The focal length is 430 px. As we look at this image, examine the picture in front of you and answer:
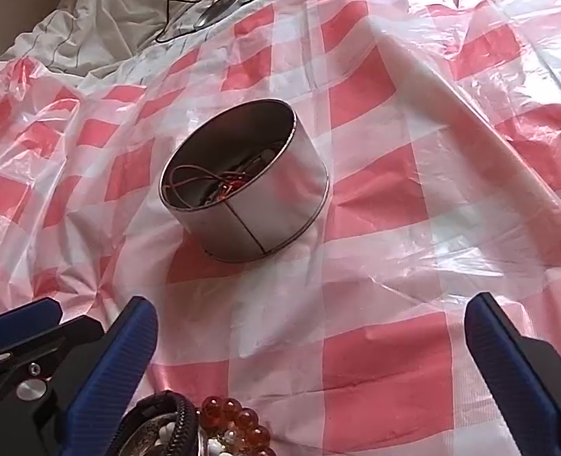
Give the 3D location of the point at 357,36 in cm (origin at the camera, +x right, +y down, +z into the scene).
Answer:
(6.4, -16.4, 33.3)

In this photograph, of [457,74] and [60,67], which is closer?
[457,74]

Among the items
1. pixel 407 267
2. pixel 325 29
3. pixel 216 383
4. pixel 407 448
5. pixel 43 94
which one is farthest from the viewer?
pixel 43 94

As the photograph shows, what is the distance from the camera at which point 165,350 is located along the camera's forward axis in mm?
241

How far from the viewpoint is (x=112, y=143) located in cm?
46.9

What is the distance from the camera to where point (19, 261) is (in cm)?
40.8

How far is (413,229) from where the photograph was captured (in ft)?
0.658

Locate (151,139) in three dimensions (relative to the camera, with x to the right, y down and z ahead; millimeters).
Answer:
(-125, -83, 389)

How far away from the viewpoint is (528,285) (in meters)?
0.148

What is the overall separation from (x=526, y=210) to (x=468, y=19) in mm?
217

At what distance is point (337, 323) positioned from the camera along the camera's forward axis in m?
0.193

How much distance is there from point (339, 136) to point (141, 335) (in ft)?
0.713

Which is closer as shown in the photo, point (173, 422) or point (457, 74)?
point (173, 422)

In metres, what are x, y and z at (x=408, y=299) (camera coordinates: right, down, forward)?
(0.055, 0.032, 0.179)

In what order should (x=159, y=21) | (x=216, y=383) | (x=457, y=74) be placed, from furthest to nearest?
(x=159, y=21)
(x=457, y=74)
(x=216, y=383)

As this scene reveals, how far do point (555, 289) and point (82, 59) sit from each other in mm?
804

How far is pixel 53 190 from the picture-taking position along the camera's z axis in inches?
17.86

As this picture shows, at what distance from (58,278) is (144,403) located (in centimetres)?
20.4

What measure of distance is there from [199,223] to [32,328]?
12.4cm

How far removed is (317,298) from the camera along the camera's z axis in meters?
0.209

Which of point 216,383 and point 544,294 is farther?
point 216,383

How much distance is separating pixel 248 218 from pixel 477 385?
0.480ft

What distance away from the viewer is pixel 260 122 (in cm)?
28.9
